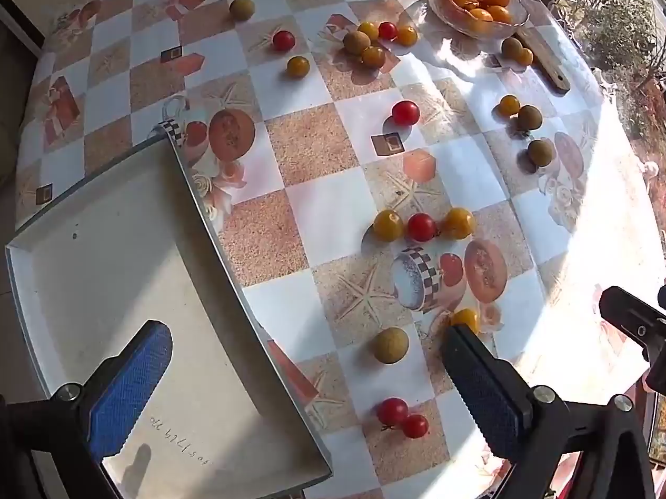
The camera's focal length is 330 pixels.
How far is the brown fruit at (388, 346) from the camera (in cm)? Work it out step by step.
Real size ~ 2.8 cm
Endpoints: (376, 359), (404, 331)
Apparent size = sqrt((404 - 376)**2 + (359 - 331)**2) = 40 px
Depth = focal length * real size / apparent size = 330 * 2.8 / 40 = 23.1 cm
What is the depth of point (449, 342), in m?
0.097
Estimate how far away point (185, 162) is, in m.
0.242
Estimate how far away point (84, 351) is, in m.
0.231
